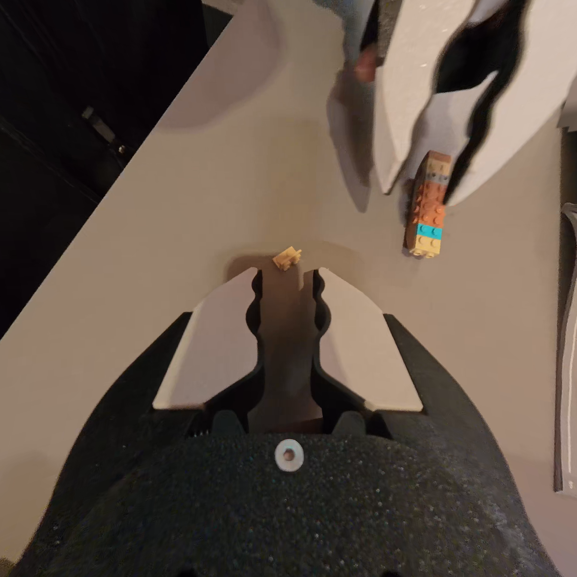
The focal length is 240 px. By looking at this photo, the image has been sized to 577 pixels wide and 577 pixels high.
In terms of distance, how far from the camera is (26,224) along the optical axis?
0.135 m

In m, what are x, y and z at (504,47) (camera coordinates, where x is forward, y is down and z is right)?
(0.105, -0.105, 0.094)

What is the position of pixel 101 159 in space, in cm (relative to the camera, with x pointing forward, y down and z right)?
(16.0, -8.5, -12.4)

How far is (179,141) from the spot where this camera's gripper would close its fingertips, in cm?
12.8

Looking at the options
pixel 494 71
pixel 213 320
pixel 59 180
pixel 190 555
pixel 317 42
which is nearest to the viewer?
pixel 190 555

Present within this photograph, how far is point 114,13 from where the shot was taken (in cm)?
13.9

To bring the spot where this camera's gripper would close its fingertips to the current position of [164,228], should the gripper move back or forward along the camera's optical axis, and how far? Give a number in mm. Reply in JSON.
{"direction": "forward", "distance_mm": 18}

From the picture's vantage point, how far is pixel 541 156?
192mm

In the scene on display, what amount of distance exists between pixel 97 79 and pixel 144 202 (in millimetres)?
70

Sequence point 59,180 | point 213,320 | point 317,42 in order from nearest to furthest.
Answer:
point 213,320 → point 59,180 → point 317,42

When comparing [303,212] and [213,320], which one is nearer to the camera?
[213,320]

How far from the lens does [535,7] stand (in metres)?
0.089

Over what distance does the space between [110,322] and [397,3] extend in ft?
0.692

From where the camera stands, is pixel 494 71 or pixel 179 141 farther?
pixel 179 141

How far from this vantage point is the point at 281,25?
0.658 feet

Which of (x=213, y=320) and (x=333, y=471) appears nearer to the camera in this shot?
(x=333, y=471)

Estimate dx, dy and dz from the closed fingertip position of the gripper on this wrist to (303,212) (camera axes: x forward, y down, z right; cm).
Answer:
(2.7, -4.4, 1.1)

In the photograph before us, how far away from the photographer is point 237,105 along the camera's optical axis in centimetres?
18.4

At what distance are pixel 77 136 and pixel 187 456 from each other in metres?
0.187

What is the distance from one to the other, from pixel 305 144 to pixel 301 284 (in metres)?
0.107

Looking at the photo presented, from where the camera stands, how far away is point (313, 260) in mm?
164

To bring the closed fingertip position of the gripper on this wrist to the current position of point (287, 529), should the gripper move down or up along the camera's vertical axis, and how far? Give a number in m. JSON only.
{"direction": "down", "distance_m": 0.050}

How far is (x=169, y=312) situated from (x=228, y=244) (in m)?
0.058

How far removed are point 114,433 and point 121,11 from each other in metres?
0.222

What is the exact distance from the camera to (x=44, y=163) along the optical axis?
0.132 m

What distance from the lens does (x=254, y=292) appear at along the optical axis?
0.104 meters

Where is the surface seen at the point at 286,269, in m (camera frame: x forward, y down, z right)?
(0.160, -0.012, -0.001)
